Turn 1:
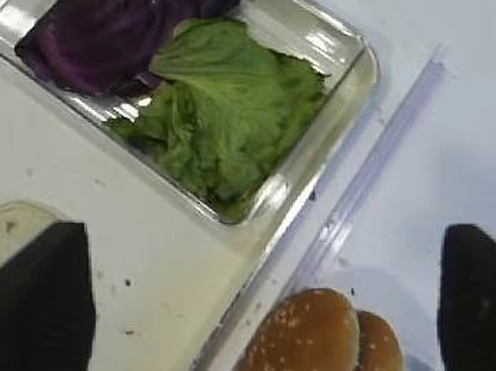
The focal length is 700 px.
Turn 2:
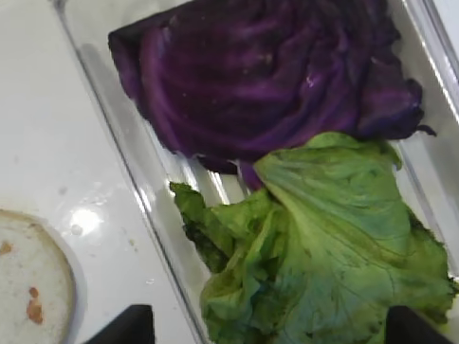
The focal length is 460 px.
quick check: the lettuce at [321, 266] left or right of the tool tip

right

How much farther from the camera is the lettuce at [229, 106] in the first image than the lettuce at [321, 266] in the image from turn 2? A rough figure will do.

210 mm

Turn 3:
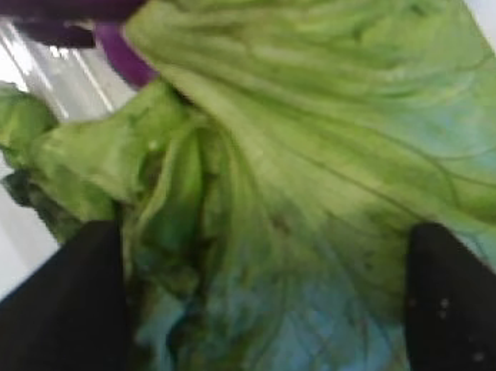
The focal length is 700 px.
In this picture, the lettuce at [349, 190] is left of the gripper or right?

right

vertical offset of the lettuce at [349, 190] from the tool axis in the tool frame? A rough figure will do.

16 mm up

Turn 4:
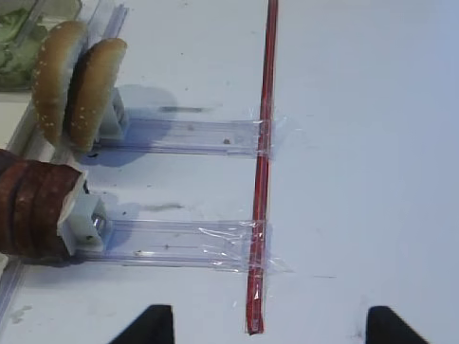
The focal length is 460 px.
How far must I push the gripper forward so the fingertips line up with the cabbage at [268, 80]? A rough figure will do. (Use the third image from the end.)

about 90 mm

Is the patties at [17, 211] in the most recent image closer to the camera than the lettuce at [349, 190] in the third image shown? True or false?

false

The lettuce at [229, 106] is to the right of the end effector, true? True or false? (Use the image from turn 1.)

false

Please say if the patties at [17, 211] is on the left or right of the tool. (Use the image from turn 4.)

left

